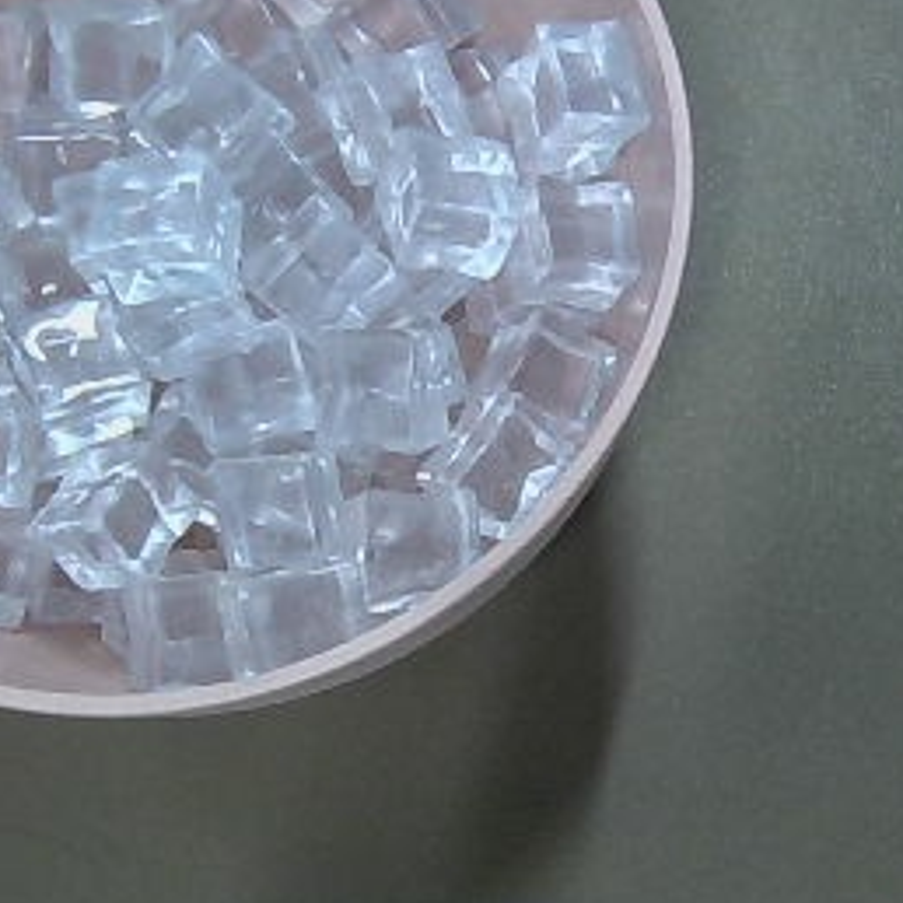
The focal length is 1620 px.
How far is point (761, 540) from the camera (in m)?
0.378
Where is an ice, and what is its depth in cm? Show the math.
Pixel: (446, 187)
Endpoints: (376, 193), (514, 213)
Span in pixels = sqrt((514 - 376)**2 + (213 - 193)**2) = 139 px
True span ~ 3.0 cm
Distance = focal length * true span / span in pixels = 1620 * 3.0 / 139 = 35.0 cm
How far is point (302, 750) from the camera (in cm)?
37.0
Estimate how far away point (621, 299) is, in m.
0.331
